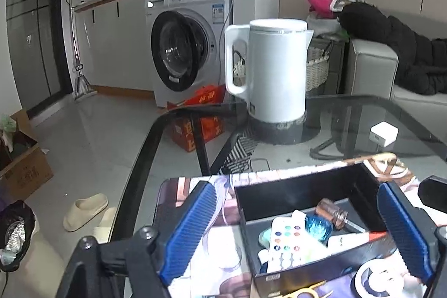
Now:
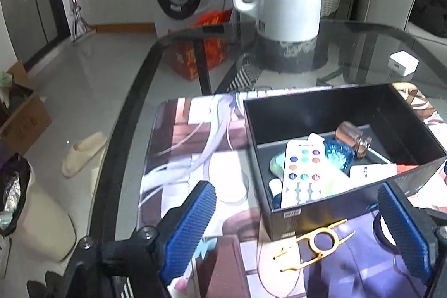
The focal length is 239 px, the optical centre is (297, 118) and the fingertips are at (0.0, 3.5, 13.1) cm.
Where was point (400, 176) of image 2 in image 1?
[371, 243]
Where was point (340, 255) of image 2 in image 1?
out of view
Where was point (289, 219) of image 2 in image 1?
[272, 281]
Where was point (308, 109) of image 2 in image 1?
[291, 190]
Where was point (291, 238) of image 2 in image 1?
[277, 297]
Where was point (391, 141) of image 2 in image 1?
[366, 211]
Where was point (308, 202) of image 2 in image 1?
[290, 268]
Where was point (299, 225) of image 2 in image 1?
[283, 286]
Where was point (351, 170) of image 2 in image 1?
[329, 240]
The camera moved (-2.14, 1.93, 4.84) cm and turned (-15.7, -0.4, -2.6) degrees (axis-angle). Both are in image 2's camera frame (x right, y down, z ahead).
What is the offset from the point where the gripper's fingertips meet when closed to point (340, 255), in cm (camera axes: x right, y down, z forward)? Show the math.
Same point in image 1: out of view, so can't triangulate
Depth by eye ≈ 19.4 cm
Right of the camera ≈ 4.0 cm
Down from the camera ≈ 12.8 cm
From the fingertips = (right, down, depth) − fingertips = (4.0, 12.8, 19.4) − (0.0, 3.5, 13.1) = (4.0, 9.3, 6.3) cm
Between the fingers? no
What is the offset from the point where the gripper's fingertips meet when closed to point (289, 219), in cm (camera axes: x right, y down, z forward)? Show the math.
Same point in image 1: (272, 281)
Lens distortion: too large to triangulate
Depth by eye ≈ 16.8 cm
Right of the camera ≈ -0.6 cm
Down from the camera ≈ 7.6 cm
From the fingertips = (right, down, depth) − fingertips = (-0.6, 7.6, 16.8) − (0.0, 3.5, 13.1) = (-0.6, 4.1, 3.7) cm
Between the fingers? no
